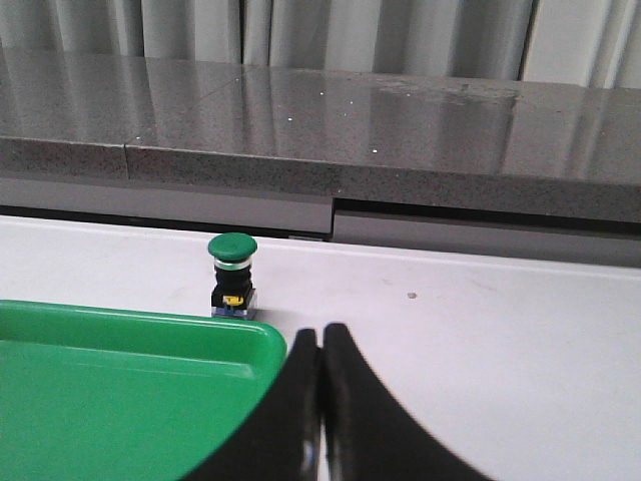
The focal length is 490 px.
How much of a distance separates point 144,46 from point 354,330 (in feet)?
2.789

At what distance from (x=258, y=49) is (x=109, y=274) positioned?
2.257 ft

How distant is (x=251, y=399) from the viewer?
34.2cm

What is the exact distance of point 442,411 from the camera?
0.344 m

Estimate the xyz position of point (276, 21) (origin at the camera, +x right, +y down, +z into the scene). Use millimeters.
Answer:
(-81, -414, 991)

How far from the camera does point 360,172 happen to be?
0.508m

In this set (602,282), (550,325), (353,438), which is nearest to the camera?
(353,438)

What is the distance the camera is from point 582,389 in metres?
0.370

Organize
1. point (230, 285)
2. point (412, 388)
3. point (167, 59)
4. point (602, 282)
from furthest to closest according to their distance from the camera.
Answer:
point (167, 59) → point (602, 282) → point (230, 285) → point (412, 388)

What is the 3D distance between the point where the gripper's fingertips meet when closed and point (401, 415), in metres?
0.042

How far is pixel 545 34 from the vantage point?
969 mm

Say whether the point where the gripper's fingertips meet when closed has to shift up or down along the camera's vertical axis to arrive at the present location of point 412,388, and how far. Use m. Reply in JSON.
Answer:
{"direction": "down", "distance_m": 0.084}

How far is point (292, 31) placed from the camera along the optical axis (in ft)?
3.249

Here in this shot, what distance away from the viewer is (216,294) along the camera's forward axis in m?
0.390

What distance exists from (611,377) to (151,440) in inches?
13.28

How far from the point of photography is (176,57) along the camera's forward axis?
40.62 inches

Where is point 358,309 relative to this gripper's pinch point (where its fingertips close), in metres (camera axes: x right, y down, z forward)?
(0.034, 0.040, 0.328)

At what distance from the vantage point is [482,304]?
0.461 metres

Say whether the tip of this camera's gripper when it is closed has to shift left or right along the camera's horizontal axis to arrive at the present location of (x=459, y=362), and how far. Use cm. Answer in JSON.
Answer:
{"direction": "right", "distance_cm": 10.9}

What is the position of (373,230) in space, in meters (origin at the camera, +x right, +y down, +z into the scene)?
(0.063, 0.002, 0.554)

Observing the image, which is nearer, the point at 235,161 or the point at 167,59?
the point at 235,161

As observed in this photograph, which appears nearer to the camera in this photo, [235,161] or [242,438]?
[242,438]

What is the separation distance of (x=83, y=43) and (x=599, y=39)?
103.2cm

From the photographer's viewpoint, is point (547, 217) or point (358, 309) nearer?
point (358, 309)

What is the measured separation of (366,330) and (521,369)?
0.406 ft

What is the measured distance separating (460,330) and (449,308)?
3.1 cm

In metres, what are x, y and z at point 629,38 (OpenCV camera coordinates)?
(0.601, -0.366, 0.956)
